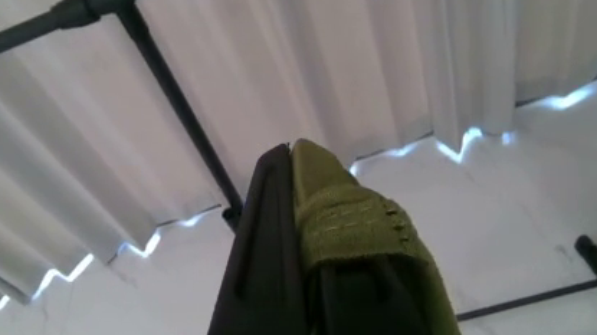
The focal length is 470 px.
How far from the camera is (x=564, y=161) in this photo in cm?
151.5

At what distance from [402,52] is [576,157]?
63.2 centimetres

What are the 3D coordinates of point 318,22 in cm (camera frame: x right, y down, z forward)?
(5.6, -40.9, 132.4)

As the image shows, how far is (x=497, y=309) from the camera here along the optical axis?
1.254 m

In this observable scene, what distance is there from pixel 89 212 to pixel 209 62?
72.5 cm

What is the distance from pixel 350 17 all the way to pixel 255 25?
26.9cm

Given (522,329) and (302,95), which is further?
(302,95)

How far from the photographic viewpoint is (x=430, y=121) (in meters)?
1.659

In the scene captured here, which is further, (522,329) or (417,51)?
(417,51)

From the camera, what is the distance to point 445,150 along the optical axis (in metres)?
1.672

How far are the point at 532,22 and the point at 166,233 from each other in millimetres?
1426

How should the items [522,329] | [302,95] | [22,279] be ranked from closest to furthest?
[522,329]
[302,95]
[22,279]

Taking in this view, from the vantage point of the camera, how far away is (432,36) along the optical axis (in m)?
1.388

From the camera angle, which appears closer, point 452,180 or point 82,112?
point 82,112

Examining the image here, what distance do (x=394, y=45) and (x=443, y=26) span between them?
0.143 metres

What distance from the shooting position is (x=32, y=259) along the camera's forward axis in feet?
5.502

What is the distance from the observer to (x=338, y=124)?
1.581 metres

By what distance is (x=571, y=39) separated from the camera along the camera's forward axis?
1.497 metres

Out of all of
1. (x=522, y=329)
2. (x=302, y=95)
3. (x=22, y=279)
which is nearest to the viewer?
(x=522, y=329)

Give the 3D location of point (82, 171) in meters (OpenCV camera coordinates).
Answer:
(-0.717, 0.014, 1.490)

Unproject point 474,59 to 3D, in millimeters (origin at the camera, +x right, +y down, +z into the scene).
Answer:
(530, -327, 1465)

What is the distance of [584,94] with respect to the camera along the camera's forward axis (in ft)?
5.448

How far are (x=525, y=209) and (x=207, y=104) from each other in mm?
1007
